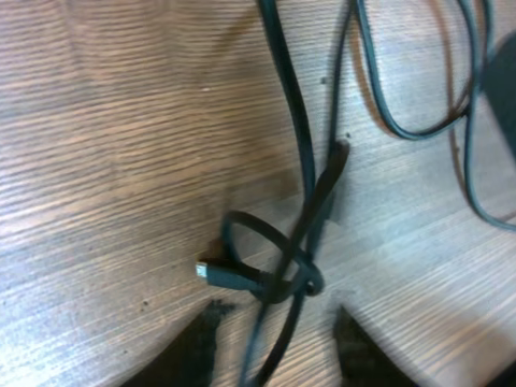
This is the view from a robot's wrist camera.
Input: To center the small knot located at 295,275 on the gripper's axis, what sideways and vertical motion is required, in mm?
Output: 9 millimetres to the right and 72 millimetres down
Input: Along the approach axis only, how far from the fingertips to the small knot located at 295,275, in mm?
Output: 106 millimetres
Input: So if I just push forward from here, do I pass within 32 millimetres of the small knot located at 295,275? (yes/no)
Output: no
